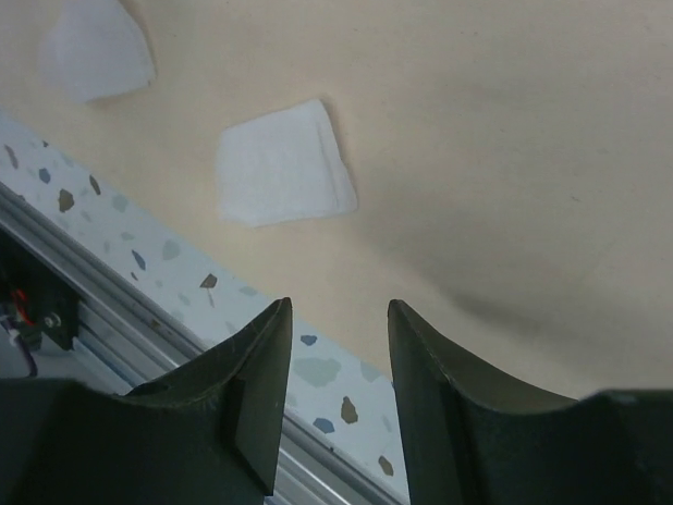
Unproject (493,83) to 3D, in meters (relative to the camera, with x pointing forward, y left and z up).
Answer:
(0.145, -0.054, 0.058)

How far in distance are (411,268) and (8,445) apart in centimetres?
16.5

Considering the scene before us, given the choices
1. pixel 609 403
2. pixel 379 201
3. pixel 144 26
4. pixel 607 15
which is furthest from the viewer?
pixel 144 26

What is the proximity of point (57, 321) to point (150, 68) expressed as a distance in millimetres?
267

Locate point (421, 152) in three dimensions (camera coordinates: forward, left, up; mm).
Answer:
(166, -33, 39)

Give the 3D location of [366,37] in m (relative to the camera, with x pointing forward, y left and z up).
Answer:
(0.161, -0.011, 0.081)

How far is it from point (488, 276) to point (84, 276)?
1.053ft

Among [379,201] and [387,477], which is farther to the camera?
[387,477]

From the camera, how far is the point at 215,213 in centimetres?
23.7

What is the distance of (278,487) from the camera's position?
30.1cm

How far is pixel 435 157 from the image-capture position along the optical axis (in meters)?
0.164

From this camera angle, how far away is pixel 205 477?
63mm

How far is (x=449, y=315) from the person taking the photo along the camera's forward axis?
18.4cm

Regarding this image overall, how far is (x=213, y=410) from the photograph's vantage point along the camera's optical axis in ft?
0.201

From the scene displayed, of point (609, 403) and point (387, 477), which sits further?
point (387, 477)

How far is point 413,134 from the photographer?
165mm

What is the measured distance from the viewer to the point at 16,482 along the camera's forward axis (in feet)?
0.099

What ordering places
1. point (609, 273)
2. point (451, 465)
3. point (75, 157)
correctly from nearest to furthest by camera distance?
point (451, 465) < point (609, 273) < point (75, 157)

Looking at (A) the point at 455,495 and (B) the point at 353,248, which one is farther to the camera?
(B) the point at 353,248

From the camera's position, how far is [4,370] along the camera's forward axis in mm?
504

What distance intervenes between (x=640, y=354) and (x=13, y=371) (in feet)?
1.966

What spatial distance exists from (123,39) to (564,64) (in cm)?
20.8

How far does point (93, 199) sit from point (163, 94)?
117mm
